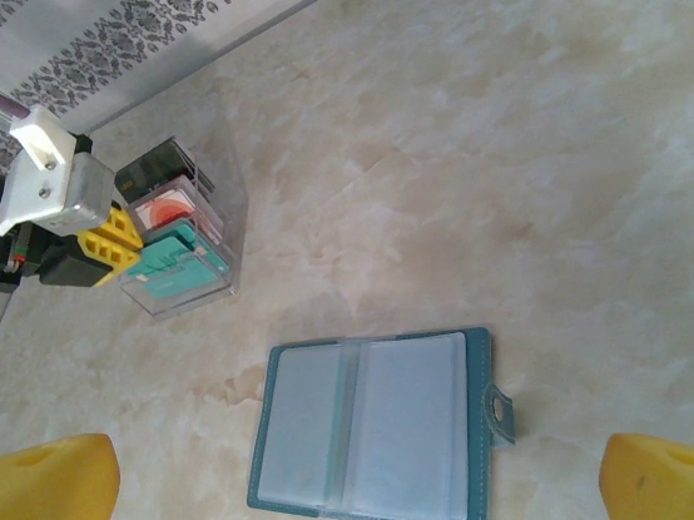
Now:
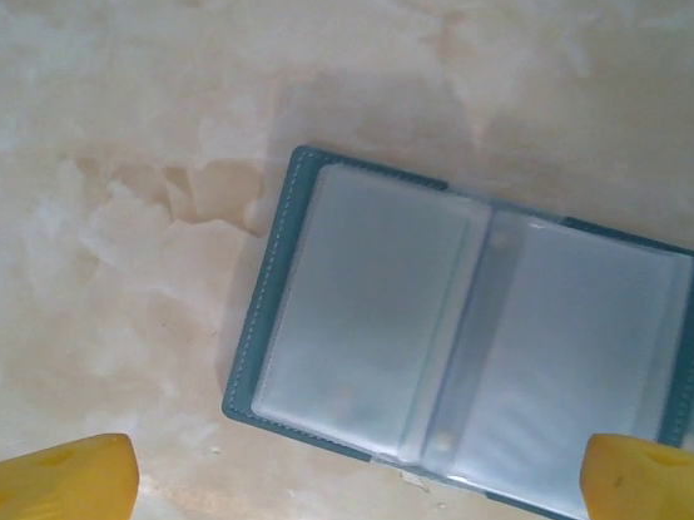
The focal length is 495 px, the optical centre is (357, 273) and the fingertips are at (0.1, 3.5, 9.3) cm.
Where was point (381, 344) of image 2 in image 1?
[310, 437]
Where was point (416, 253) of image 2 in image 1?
[322, 381]
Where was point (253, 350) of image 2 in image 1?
[258, 462]
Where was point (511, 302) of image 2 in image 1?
[369, 392]
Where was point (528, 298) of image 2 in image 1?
[377, 387]
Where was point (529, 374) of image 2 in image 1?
[385, 432]
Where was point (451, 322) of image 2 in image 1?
[339, 413]
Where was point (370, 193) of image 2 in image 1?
[300, 358]
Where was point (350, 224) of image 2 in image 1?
[292, 378]
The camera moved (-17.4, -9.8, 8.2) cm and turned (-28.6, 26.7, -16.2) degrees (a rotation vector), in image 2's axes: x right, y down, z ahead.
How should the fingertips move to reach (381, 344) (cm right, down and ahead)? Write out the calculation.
In image 1: (310, 437)
Lens distortion: small
With the camera's turn undone = (310, 437) rotated by (28.6, -26.7, 16.2) degrees = (34, 128)
Shift in x = 34 - 381 = -347 px
Pixels from centre = 34 - 357 = -323 px
Depth = (focal length * move right - pixels from centre * move ahead) / shift = (495 * (-17.4) - (-323) * 8.2) / (-347) = (-8613 - (-2648.6)) / (-347) = -5964.4 / (-347) = 17.2 cm
Right of the camera = (x - centre x) * depth / focal length = (381 - 357) * 17.2 / 495 = 0.8 cm
Down from the camera = (y - centre y) * depth / focal length = (344 - 273) * 17.2 / 495 = 2.5 cm
From the fingertips = (right, down, depth) - fingertips = (0.8, 2.5, 17.2) - (0.1, 3.5, 9.3) = (0.7, -1.0, 7.9) cm
Between the fingers? no
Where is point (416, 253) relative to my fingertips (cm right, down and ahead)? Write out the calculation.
In image 1: (322, 381)
Lens distortion: small
With the camera's turn undone = (322, 381) rotated by (28.6, -26.7, 16.2) degrees = (59, 67)
Shift in x = 59 - 416 = -357 px
Pixels from centre = 59 - 357 = -298 px
Depth = (focal length * move right - pixels from centre * move ahead) / shift = (495 * (-17.4) - (-298) * 8.2) / (-357) = (-8613 - (-2443.6)) / (-357) = -6169.4 / (-357) = 17.3 cm
Right of the camera = (x - centre x) * depth / focal length = (416 - 357) * 17.3 / 495 = 2.1 cm
Down from the camera = (y - centre y) * depth / focal length = (253 - 273) * 17.3 / 495 = -0.7 cm
From the fingertips = (right, down, depth) - fingertips = (2.1, -0.7, 17.3) - (0.1, 3.5, 9.3) = (2.0, -4.2, 8.0) cm
Between the fingers? no
